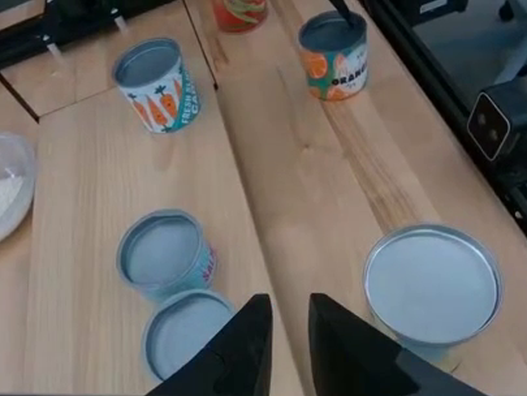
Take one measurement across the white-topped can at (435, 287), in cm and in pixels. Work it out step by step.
True span ~ 6.7 cm
Edges: (381, 239), (482, 329)
Span in the image = sqrt((482 - 381)**2 + (329 - 239)**2) = 135 px
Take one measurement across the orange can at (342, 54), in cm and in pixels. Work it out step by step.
True span ~ 6.1 cm
Edges: (303, 56), (366, 54)
Span in the image = sqrt((366 - 303)**2 + (56 - 54)**2) = 63 px
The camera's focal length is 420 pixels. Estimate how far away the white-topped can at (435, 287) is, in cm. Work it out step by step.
Depth = focal length * true span / span in the image = 420 * 6.7 / 135 = 20.8 cm
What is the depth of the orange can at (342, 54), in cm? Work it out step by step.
Depth = focal length * true span / span in the image = 420 * 6.1 / 63 = 40.7 cm
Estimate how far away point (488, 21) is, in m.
1.537
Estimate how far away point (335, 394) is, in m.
0.082
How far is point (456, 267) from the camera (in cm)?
22.4
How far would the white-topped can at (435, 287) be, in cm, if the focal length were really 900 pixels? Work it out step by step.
Depth = focal length * true span / span in the image = 900 * 6.7 / 135 = 44.7 cm
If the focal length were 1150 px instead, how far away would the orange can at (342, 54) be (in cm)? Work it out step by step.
Depth = focal length * true span / span in the image = 1150 * 6.1 / 63 = 111.3 cm
